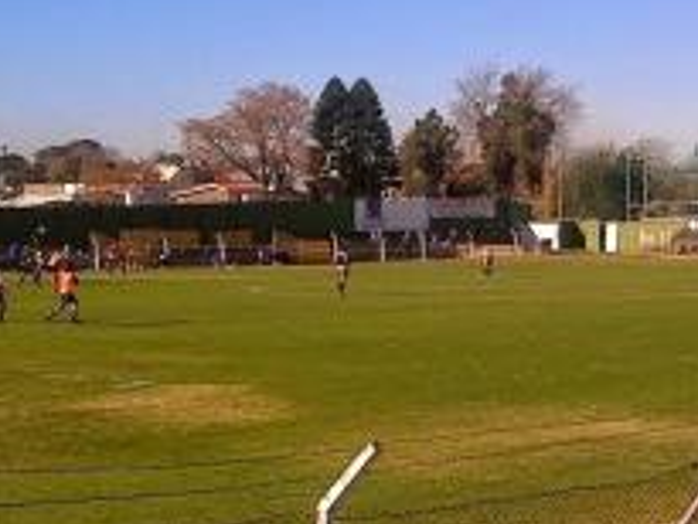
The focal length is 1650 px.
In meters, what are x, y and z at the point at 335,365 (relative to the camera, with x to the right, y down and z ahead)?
(-0.23, 1.85, 29.51)

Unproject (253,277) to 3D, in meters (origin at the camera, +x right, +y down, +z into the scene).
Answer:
(-4.02, 0.66, 71.35)

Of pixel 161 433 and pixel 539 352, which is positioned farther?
pixel 539 352

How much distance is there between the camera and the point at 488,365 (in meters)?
29.0

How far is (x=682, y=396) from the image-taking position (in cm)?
2401

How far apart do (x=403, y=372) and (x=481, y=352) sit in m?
4.11

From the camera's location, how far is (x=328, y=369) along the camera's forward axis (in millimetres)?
28857

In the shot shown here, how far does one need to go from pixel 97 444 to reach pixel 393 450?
384cm

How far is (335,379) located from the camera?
27114mm

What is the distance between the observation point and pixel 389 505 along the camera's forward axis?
1528 cm

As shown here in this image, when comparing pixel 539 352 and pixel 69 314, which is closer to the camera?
pixel 539 352

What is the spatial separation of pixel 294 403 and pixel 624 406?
15.5ft

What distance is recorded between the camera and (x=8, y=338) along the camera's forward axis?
36.7 meters

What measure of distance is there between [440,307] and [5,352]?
54.3 feet

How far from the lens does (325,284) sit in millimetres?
63686

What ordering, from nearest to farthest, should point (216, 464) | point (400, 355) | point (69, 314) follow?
point (216, 464) → point (400, 355) → point (69, 314)

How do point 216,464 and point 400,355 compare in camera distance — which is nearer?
point 216,464

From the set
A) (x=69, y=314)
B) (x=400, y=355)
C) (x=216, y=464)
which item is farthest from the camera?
(x=69, y=314)

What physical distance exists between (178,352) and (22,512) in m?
17.5

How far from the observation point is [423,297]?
52.6m

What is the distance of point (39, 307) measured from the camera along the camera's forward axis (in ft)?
158

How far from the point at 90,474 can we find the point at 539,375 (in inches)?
438

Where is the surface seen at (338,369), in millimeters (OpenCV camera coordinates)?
(-162, 1870, 28869)
